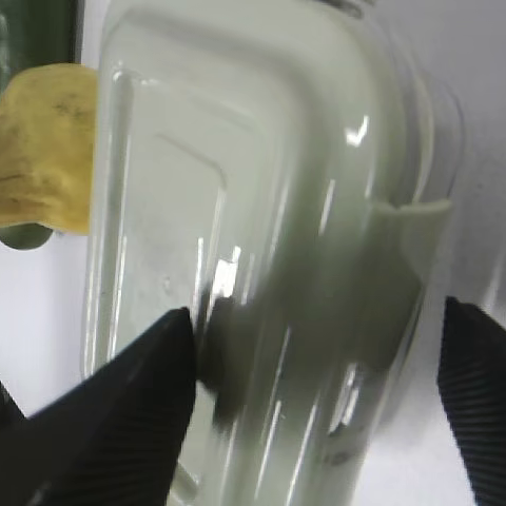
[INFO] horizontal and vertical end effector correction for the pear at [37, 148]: Left: 9.9 cm, up: 2.4 cm.
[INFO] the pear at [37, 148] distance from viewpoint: 18.7 cm.
